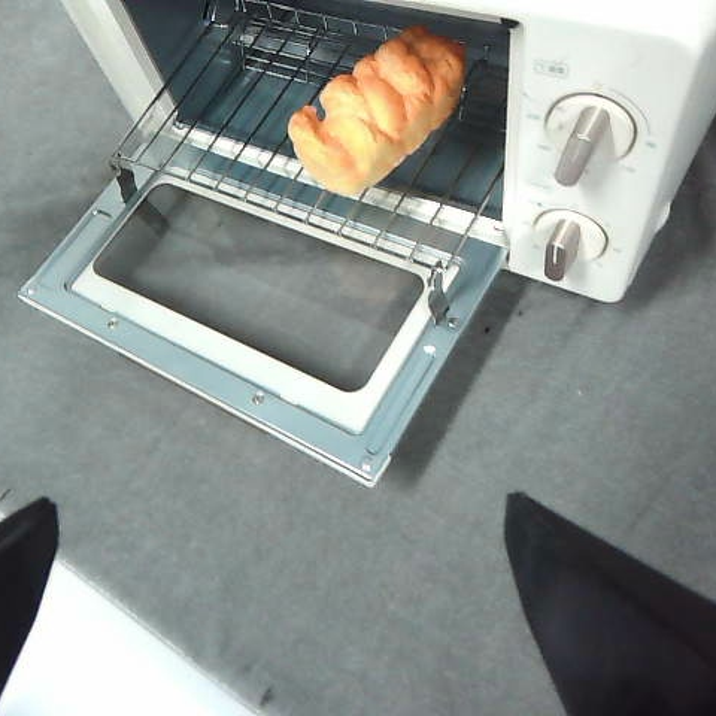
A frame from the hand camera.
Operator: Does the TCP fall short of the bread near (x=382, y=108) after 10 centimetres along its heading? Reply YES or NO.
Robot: YES
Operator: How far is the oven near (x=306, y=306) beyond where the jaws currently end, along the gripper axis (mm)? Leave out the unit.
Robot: 344
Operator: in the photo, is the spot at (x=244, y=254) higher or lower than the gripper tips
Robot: higher
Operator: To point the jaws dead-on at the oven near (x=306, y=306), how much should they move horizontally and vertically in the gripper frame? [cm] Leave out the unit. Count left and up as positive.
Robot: -1.8, -6.5
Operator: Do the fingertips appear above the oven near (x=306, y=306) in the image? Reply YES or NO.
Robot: NO
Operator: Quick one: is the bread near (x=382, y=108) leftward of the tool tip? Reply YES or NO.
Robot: NO
